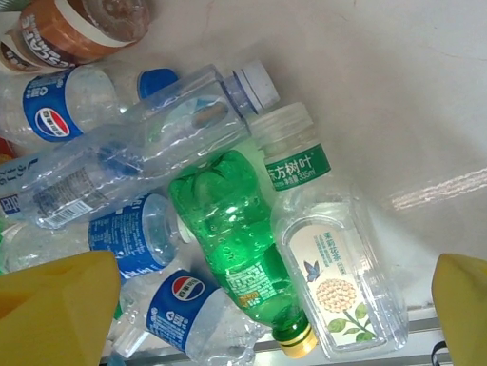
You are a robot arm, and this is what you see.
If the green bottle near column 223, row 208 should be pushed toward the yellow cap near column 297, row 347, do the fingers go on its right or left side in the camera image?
Left
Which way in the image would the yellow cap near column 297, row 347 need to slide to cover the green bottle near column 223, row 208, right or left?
Left
